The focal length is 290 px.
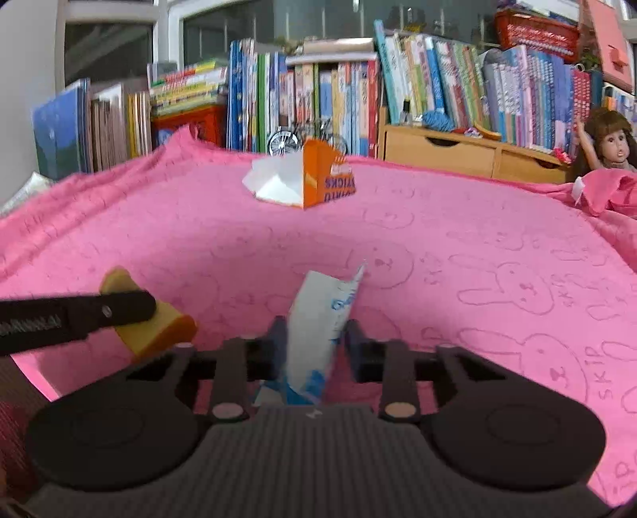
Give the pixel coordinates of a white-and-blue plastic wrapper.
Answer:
(319, 331)

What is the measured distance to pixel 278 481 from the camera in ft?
0.123

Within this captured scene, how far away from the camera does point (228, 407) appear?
57 mm

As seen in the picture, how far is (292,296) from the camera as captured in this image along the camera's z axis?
22.0 cm

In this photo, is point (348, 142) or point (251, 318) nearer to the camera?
point (251, 318)

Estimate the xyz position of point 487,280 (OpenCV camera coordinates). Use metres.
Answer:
(0.153, 0.023, 0.229)

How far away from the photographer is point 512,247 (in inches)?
10.99

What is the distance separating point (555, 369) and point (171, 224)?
407mm

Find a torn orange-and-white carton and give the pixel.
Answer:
(303, 181)

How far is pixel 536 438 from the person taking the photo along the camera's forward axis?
38 mm

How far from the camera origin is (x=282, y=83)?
0.589 meters

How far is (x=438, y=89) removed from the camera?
0.532 meters

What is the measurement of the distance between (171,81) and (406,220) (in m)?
0.699

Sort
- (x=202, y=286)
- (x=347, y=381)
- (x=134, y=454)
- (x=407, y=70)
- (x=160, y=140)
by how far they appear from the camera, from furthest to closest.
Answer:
(x=160, y=140), (x=407, y=70), (x=202, y=286), (x=347, y=381), (x=134, y=454)

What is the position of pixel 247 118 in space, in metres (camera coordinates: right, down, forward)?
(-0.156, -0.314, 0.628)

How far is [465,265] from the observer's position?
250 millimetres

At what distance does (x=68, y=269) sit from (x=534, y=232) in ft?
1.881

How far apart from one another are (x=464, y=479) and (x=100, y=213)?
51.8 centimetres
